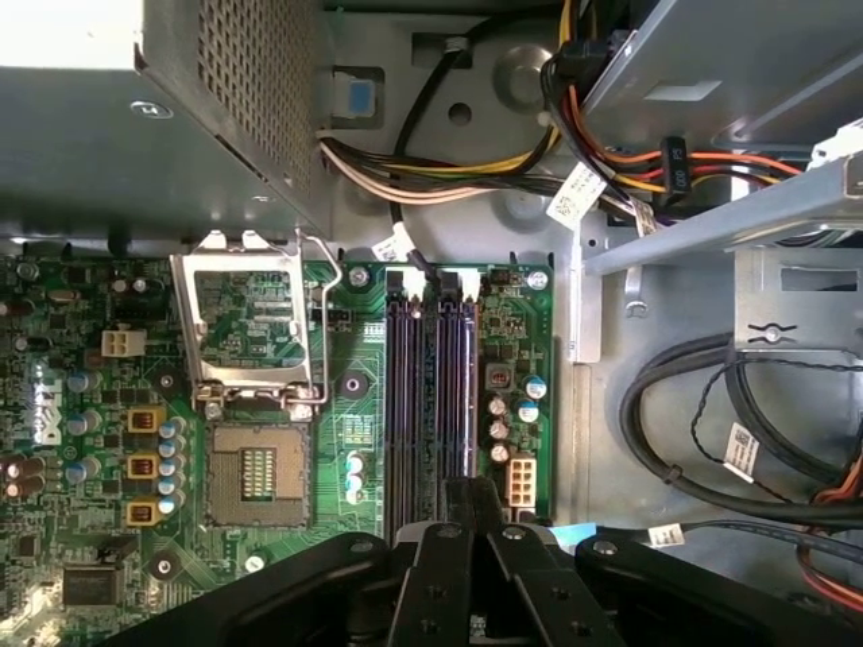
In reality, the socket is 40 mm wide.
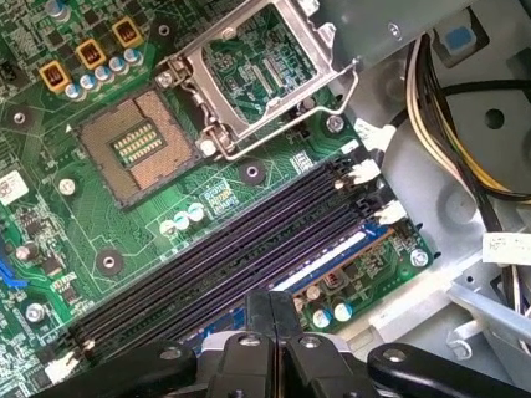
In reality, the CPU socket is 40 mm wide.
